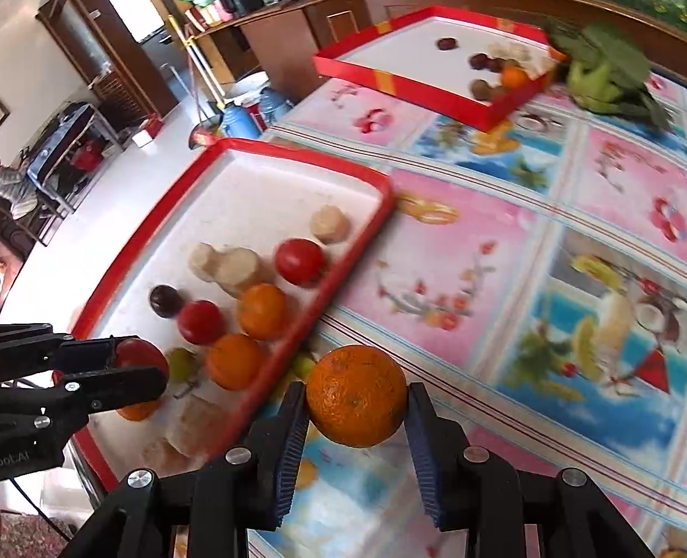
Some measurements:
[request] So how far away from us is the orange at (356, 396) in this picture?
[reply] 0.101 m
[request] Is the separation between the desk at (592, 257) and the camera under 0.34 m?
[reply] Yep
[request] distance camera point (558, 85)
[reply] 0.285 m
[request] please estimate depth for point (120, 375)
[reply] 0.123 m
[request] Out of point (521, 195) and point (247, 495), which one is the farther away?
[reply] Point (521, 195)
